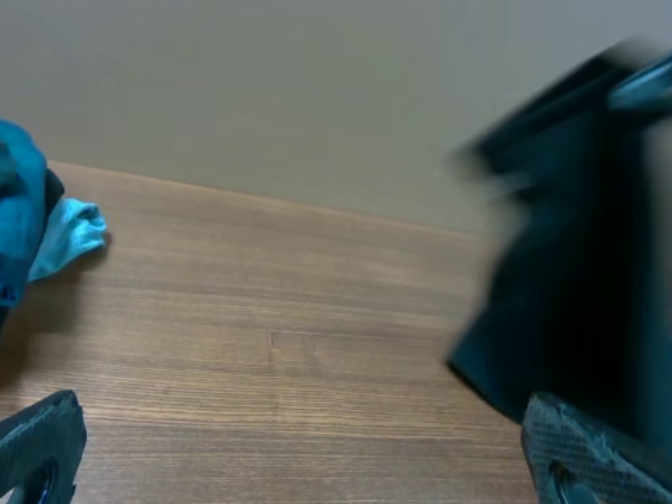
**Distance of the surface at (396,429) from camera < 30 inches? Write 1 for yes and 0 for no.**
1

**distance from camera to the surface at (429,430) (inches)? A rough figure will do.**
13 inches

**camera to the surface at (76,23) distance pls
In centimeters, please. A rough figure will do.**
47 centimeters

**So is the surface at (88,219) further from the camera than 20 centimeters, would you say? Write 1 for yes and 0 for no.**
1

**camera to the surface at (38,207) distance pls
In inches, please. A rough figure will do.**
12 inches

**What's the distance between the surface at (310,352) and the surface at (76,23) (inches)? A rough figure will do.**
17 inches

